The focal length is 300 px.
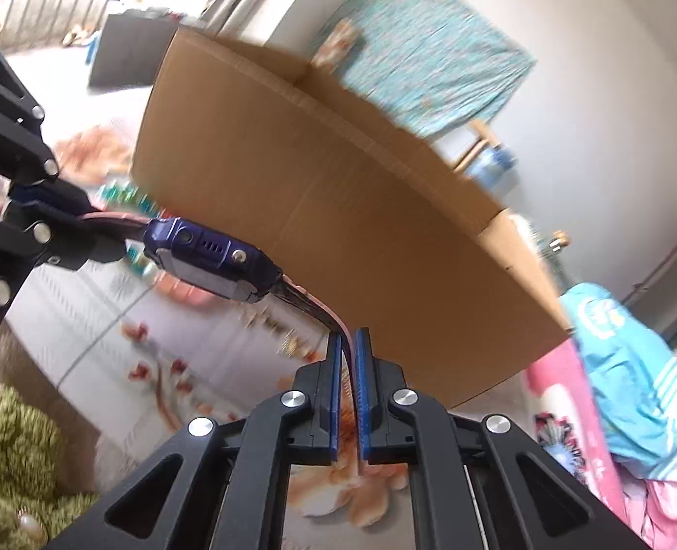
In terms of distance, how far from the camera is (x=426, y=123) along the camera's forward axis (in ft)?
6.249

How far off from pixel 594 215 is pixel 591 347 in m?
2.052

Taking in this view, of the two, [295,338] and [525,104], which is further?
[525,104]

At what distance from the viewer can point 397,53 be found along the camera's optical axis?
5.496 ft

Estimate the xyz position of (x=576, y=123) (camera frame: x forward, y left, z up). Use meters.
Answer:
(1.451, -1.723, 1.095)

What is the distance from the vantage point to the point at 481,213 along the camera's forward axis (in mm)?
372

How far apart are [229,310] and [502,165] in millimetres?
2058

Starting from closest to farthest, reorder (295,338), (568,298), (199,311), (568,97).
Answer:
(199,311)
(295,338)
(568,298)
(568,97)

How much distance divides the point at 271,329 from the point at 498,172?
6.743 ft

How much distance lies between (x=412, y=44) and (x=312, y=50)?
2.387 feet

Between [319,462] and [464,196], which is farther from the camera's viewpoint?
[464,196]

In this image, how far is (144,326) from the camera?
126 mm

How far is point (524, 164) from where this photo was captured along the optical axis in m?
1.796

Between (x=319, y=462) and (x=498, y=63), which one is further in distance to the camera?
(x=498, y=63)

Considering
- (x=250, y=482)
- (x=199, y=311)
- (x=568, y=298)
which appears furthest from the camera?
(x=568, y=298)

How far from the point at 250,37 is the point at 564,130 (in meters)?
2.238

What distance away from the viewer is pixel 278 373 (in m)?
0.154

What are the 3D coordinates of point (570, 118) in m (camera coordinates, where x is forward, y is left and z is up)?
(1.454, -1.675, 1.125)

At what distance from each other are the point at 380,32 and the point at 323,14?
43.4 centimetres

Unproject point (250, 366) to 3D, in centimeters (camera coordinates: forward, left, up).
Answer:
(14.7, 4.6, -4.8)

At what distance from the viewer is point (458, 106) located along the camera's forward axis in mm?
1764

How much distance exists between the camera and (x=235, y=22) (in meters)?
1.239

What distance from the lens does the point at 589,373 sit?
46.0 cm
